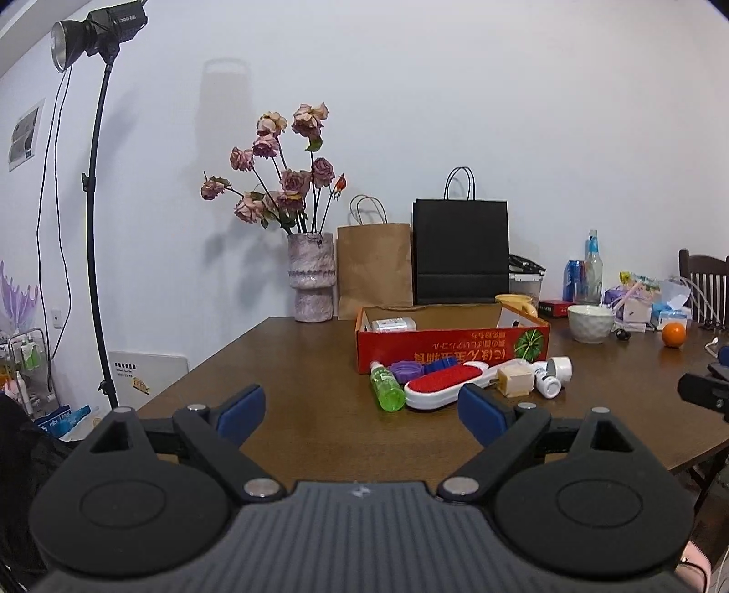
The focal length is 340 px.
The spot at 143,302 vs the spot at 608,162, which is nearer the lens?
The spot at 608,162.

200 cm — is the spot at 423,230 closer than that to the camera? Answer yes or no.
Yes.

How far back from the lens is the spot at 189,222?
I'd estimate 101.2 cm.

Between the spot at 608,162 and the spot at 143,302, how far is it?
Best guess: 173.8 cm.

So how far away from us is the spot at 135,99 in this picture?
It's about 93.8 cm away.

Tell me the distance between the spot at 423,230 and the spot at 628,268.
Around 79.1 cm, point to point.

